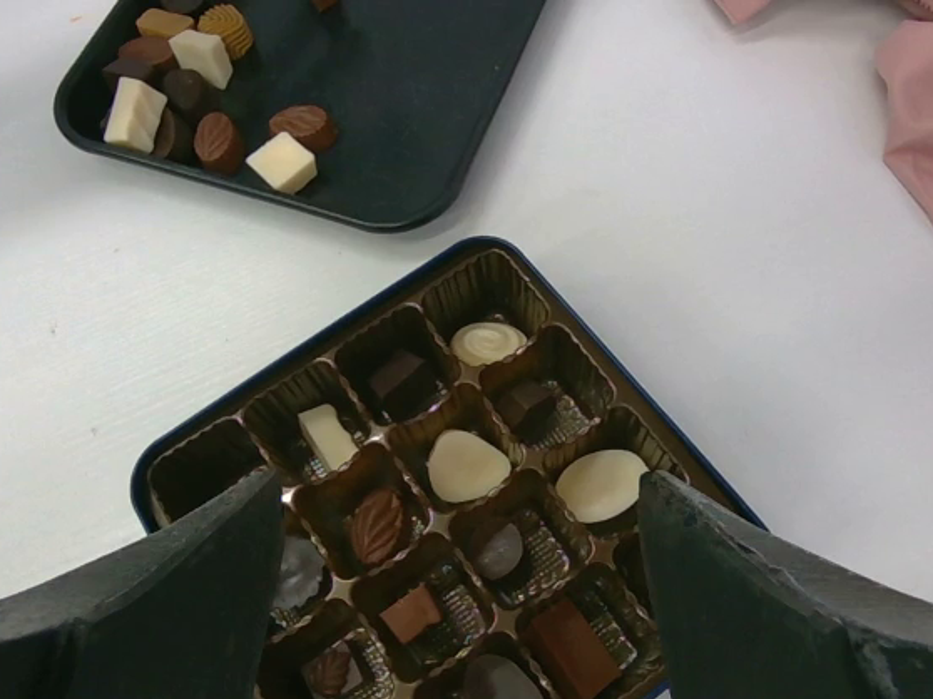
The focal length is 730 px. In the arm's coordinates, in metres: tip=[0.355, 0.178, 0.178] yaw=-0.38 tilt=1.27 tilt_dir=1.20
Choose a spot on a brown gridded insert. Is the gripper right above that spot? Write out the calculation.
Brown gridded insert: pixel (581, 564)
Going straight down, the gripper lands at: (481, 577)
Error right in the picture ~ 0.037 m
Error up in the picture ~ 0.004 m
Picture right, in the arm's axes = (cos(yaw), sin(yaw)) = (cos(-0.38), sin(-0.38)) = (0.929, -0.371)
Picture up, in the arm's axes = (-sin(yaw), cos(yaw)) = (0.371, 0.929)
Move = error right * picture right + error up * picture up = 0.037 * (0.929, -0.371) + 0.004 * (0.371, 0.929) = (0.036, -0.010) m
Target = tip + move = (0.355, 0.178) + (0.036, -0.010) = (0.391, 0.168) m
Length of the move = sqrt(0.036**2 + (-0.010)**2) = 0.037 m
Lined up (within 0.02 m)? 0.037 >= 0.02, so no
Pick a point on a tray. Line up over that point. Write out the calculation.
Tray: pixel (403, 66)
Going straight down, the gripper lands at: (481, 577)
Error right in the picture ~ -0.042 m
Error up in the picture ~ 0.292 m
Picture right, in the arm's axes = (cos(yaw), sin(yaw)) = (cos(-0.38), sin(-0.38)) = (0.929, -0.371)
Picture up, in the arm's axes = (-sin(yaw), cos(yaw)) = (0.371, 0.929)
Move = error right * picture right + error up * picture up = -0.042 * (0.929, -0.371) + 0.292 * (0.371, 0.929) = (0.069, 0.287) m
Target = tip + move = (0.355, 0.178) + (0.069, 0.287) = (0.424, 0.465) m
Length of the move = sqrt(0.069**2 + 0.287**2) = 0.295 m
Lined up to begin with (within 0.02 m)? 0.295 >= 0.02, so no
